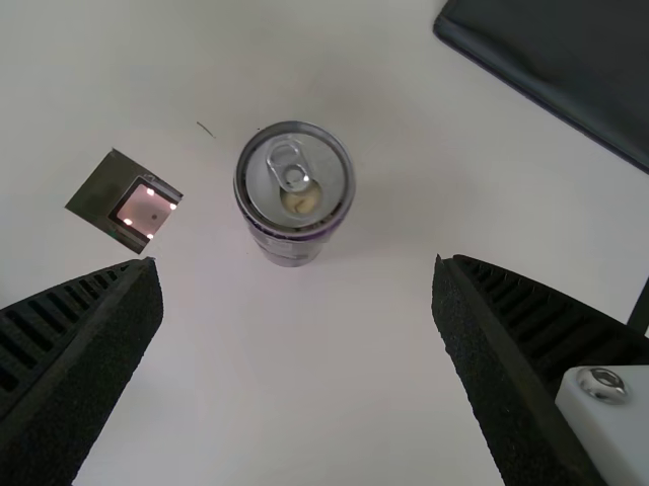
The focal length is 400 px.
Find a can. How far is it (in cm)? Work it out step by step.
Position in the image: (294, 176)
Edges: (241, 153), (338, 225)
Span in pixels = sqrt((338 - 241)^2 + (225 - 153)^2) = 121 px
Actual span ≈ 5.4 cm
Depth = focal length * actual span / span in pixels = 400 * 5.4 / 121 = 17.9 cm
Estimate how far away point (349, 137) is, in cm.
34.3
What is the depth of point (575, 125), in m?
0.37
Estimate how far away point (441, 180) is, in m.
0.35
